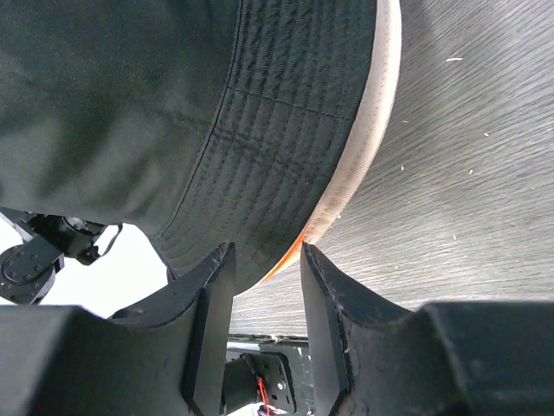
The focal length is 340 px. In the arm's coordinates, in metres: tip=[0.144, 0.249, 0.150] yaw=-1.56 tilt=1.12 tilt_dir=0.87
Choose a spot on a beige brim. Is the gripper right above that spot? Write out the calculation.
Beige brim: pixel (374, 131)
Spot straight below the gripper: (292, 246)
Gap right in the image ~ 0.024 m
Gap up in the image ~ 0.052 m
Image right, in the arm's axes = (cos(yaw), sin(yaw)) = (cos(-1.56), sin(-1.56)) = (0.011, -1.000)
Image up, in the arm's axes = (-sin(yaw), cos(yaw)) = (1.000, 0.011)
Move = gap right * image right + gap up * image up = 0.024 * (0.011, -1.000) + 0.052 * (1.000, 0.011) = (0.052, -0.023) m
Target = tip + move = (0.144, 0.249) + (0.052, -0.023) = (0.196, 0.226) m
Length of the move = sqrt(0.052**2 + (-0.023)**2) = 0.057 m
Lined up (within 0.02 m)? 0.057 >= 0.02, so no
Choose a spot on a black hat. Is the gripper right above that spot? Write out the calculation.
Black hat: pixel (173, 96)
Spot straight below the gripper: (292, 246)
Gap right in the image ~ -0.026 m
Gap up in the image ~ 0.065 m
Image right, in the arm's axes = (cos(yaw), sin(yaw)) = (cos(-1.56), sin(-1.56)) = (0.011, -1.000)
Image up, in the arm's axes = (-sin(yaw), cos(yaw)) = (1.000, 0.011)
Move = gap right * image right + gap up * image up = -0.026 * (0.011, -1.000) + 0.065 * (1.000, 0.011) = (0.065, 0.027) m
Target = tip + move = (0.144, 0.249) + (0.065, 0.027) = (0.209, 0.276) m
Length of the move = sqrt(0.065**2 + 0.027**2) = 0.070 m
Lined up (within 0.02 m)? 0.070 >= 0.02, so no
